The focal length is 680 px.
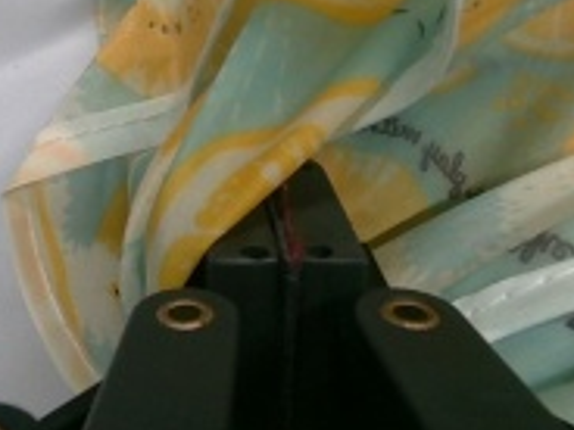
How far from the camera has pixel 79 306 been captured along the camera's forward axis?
86 millimetres

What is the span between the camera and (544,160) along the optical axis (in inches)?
4.18

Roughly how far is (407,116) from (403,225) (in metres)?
0.016

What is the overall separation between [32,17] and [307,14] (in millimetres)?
62

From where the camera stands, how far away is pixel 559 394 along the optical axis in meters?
0.091

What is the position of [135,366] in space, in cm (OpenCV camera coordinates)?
(-1.4, 1.4, 6.1)

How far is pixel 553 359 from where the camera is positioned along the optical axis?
0.094 meters

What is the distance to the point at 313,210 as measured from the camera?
86 millimetres

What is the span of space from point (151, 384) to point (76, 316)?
30mm

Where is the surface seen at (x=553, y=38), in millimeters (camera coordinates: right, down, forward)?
(46, -31, 124)

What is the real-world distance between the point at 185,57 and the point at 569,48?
2.56 inches

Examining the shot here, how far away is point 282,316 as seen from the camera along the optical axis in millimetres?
78

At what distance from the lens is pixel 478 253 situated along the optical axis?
98mm

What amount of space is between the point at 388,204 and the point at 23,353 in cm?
5.9

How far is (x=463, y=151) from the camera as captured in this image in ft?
0.345

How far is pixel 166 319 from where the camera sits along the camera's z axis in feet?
0.223

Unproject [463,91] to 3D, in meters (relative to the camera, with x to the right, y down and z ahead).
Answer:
(0.027, -0.019, 0.108)

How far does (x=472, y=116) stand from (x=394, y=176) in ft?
0.052
